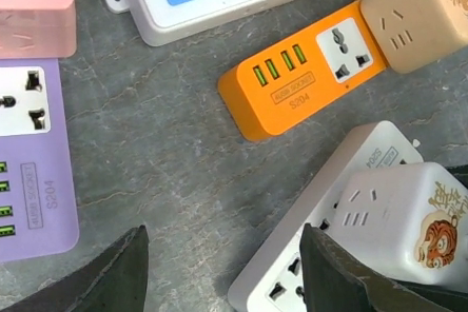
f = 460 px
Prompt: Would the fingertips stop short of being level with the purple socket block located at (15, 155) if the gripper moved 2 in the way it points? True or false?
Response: true

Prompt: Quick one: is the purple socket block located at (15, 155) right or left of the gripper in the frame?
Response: left

